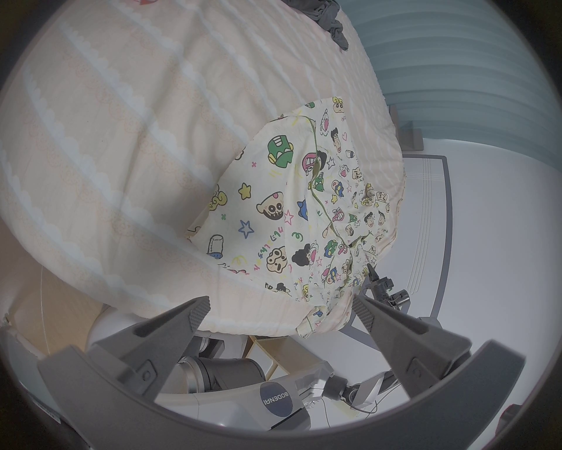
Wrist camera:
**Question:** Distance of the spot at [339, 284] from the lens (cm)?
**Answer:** That's 42 cm.

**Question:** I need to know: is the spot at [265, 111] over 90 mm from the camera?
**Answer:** Yes

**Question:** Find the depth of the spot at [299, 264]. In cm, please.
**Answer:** That's 29 cm.

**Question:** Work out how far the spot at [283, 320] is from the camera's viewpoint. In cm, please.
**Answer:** The camera is 31 cm from the spot at [283, 320].

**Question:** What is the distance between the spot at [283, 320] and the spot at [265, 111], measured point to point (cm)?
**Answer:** I'd say 40 cm.

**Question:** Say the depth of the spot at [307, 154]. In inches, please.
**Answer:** About 9 in from the camera.

